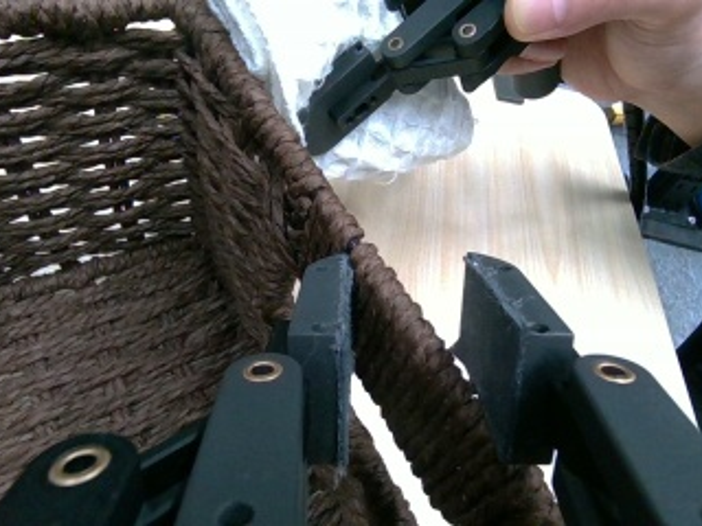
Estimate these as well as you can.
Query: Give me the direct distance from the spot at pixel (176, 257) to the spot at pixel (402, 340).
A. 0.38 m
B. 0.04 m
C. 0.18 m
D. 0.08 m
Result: C
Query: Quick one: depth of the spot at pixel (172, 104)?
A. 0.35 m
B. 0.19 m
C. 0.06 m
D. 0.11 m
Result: B
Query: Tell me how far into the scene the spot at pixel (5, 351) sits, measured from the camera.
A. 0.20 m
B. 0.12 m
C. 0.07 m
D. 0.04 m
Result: A
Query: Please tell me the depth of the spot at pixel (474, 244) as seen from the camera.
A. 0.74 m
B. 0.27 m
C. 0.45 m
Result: B
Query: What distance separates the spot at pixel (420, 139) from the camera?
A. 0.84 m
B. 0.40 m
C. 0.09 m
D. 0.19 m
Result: D
